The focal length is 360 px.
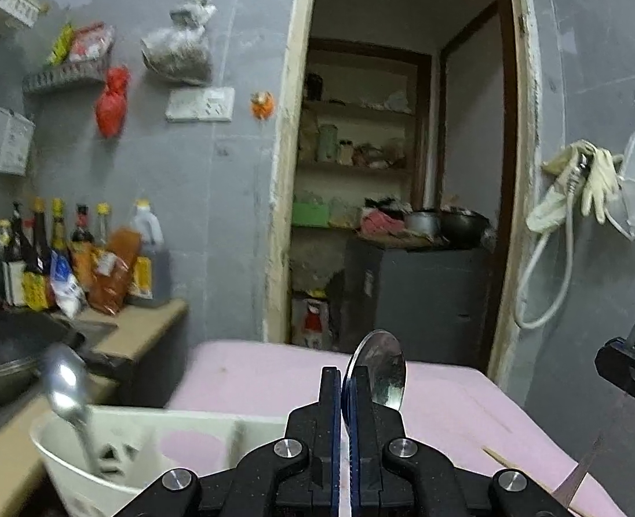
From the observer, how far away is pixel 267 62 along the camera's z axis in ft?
2.675

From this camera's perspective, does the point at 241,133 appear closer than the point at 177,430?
No

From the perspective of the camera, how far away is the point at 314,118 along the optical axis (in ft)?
6.953

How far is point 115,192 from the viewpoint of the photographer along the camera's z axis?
822 millimetres

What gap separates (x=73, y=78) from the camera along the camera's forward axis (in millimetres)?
669

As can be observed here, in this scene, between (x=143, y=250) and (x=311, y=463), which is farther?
(x=143, y=250)

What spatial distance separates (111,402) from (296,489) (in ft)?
1.635

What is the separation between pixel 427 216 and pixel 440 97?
0.908 metres

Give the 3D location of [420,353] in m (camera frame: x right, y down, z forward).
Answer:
(0.413, 0.378, 1.348)

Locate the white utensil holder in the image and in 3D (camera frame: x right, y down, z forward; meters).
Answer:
(106,452), at (-0.144, 0.125, 0.181)

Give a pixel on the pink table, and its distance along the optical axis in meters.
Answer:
(454, 406), 0.430 meters

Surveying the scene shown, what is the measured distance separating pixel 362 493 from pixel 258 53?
0.961 m

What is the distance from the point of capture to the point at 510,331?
3.177ft

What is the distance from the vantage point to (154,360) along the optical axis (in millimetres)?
890

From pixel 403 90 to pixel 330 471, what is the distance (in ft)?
7.967

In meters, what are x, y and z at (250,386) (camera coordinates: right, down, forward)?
(-0.093, 0.171, 0.455)

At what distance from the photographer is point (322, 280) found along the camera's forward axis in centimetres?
218.2

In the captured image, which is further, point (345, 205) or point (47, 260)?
point (345, 205)

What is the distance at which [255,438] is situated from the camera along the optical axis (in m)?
0.200
